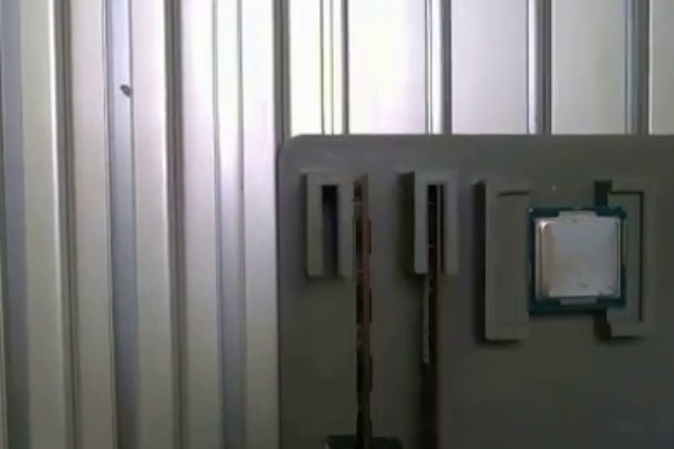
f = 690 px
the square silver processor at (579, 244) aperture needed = 3.2 cm
